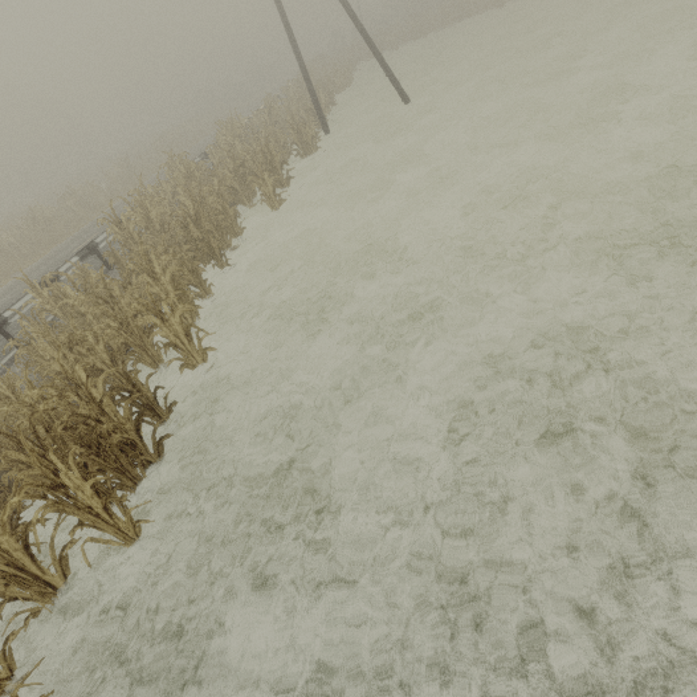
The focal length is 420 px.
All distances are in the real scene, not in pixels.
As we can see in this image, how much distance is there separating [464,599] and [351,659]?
1.02 meters

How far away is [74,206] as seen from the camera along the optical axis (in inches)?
1020

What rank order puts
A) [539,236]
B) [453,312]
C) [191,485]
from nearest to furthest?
1. [191,485]
2. [453,312]
3. [539,236]

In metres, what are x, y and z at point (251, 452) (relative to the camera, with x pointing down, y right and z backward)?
(1.37, -1.27, -5.71)

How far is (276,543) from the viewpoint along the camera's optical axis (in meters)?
4.51

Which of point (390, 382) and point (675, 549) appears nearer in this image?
point (675, 549)

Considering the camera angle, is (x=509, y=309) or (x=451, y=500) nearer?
(x=451, y=500)

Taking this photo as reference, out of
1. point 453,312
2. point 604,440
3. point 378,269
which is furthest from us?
point 378,269

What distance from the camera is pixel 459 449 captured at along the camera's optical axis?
4.52 meters

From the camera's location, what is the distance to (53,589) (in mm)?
4742

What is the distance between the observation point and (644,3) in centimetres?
1655

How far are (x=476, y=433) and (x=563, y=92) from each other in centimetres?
1262

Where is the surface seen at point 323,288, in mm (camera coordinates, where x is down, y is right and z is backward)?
(-1219, -462, -8538)

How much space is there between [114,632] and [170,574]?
0.67 meters

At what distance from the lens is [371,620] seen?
11.8ft

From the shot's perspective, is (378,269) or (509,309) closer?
(509,309)

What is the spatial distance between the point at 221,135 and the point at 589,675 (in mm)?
20519

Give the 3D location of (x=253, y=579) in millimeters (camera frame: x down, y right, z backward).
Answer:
(2300, -928, -4303)

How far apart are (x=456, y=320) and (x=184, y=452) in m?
4.38

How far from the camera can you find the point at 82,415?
517 centimetres

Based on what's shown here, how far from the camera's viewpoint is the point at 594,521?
348cm

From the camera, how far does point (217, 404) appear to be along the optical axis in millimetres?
6828

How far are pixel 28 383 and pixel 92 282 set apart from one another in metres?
3.45
